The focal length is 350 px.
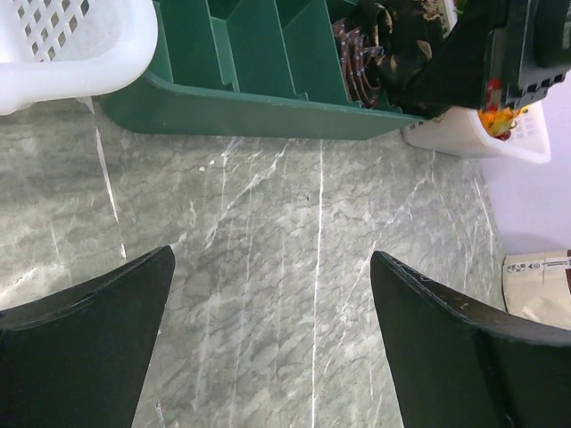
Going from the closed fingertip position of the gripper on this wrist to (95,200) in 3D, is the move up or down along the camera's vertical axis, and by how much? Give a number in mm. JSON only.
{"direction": "up", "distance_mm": 28}

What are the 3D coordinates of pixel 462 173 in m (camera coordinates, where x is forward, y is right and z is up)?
(0.552, 0.284, 0.068)

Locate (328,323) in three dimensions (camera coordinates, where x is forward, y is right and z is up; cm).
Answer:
(31.9, 4.1, -9.8)

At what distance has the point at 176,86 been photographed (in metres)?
0.174

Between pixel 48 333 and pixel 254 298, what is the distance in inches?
8.30

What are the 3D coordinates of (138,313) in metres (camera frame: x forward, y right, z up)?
(0.115, -0.048, -0.032)

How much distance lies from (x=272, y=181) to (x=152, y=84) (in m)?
0.156

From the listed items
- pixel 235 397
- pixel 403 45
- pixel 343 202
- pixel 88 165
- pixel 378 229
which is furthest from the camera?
pixel 378 229

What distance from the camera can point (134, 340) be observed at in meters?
0.112

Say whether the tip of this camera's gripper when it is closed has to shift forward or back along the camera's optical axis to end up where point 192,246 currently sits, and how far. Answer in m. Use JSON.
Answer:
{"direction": "forward", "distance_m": 0.104}

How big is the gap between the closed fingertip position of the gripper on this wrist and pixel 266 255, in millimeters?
143

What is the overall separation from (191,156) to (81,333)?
0.198 m

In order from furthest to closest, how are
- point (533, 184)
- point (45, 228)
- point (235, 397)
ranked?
1. point (533, 184)
2. point (235, 397)
3. point (45, 228)

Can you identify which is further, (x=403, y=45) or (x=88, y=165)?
(x=403, y=45)

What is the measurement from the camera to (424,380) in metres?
0.091

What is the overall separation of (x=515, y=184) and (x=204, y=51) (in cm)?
60.3

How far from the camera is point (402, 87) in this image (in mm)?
300

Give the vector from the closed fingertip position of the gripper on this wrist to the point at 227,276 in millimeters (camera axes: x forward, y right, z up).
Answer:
(117, -37, -28)

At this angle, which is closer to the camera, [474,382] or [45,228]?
[474,382]

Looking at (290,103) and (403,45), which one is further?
(403,45)

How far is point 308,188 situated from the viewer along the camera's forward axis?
1.103ft

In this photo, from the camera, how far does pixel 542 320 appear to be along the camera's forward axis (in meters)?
0.523

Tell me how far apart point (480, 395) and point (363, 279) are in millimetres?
299

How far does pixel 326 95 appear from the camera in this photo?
0.966 feet

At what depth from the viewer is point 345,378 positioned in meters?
0.320

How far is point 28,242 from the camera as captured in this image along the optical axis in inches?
7.64
